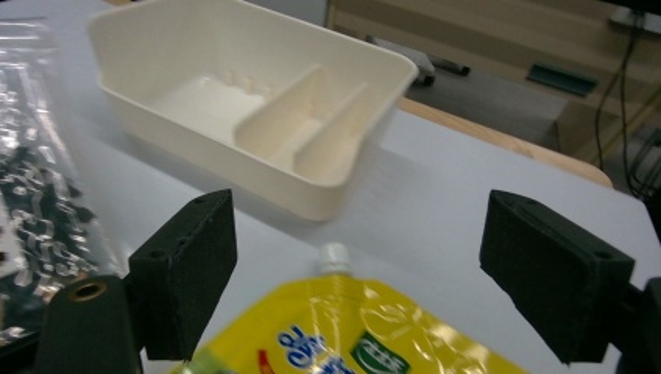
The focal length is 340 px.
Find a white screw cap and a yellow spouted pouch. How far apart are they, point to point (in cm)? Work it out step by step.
White screw cap: pixel (335, 264), depth ≈ 21.3 cm
Yellow spouted pouch: pixel (334, 324), depth ≈ 19.4 cm
Offset across the image ≈ 3.1 cm
Depth offset = 21.3 - 19.4 = 1.9 cm
Distance = √(offset across the image² + depth offset²) = √(3.1² + 1.9²) = 3.6 cm
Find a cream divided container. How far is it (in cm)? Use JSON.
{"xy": [251, 91], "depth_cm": 36.5}
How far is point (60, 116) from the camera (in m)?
0.303
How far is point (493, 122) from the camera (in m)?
1.629
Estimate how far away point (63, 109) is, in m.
0.311
